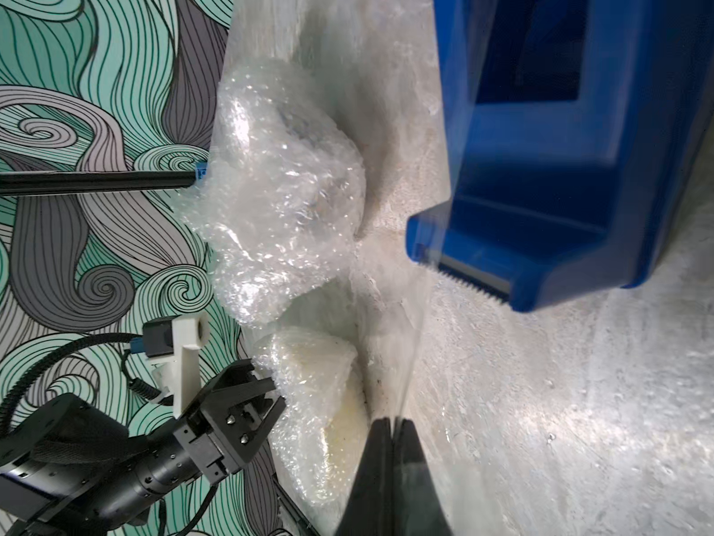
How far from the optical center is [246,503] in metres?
0.771

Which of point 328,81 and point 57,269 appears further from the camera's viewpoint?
point 57,269

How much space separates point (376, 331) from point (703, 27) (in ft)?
0.702

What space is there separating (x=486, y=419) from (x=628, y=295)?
9.8cm

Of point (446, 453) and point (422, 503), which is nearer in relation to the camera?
point (422, 503)

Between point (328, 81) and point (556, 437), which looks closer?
point (556, 437)

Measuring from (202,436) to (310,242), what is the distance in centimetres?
20.6

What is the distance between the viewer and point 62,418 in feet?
0.885

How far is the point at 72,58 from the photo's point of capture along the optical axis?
47.6 cm

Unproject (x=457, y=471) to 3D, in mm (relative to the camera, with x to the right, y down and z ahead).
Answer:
(66, 124, 191)

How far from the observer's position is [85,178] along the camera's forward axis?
722 millimetres

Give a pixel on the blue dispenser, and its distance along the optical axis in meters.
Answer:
(556, 162), 0.069 meters

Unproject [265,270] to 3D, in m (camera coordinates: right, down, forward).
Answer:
(-0.056, 0.002, 0.195)

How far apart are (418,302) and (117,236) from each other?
820 millimetres

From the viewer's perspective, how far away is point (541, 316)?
0.424 feet

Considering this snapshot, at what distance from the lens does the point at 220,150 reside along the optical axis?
0.654ft

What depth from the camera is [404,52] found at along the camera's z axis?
0.560 feet

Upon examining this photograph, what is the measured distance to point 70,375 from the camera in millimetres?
684
